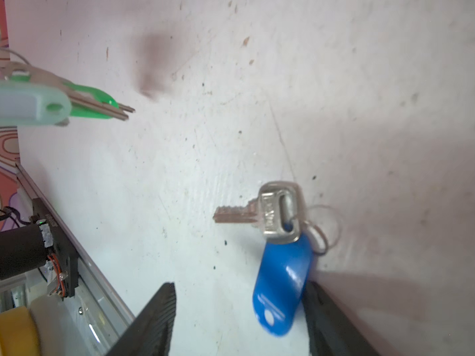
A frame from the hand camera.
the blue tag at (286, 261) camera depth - 94mm
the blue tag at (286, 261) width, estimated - 20mm
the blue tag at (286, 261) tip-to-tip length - 39mm
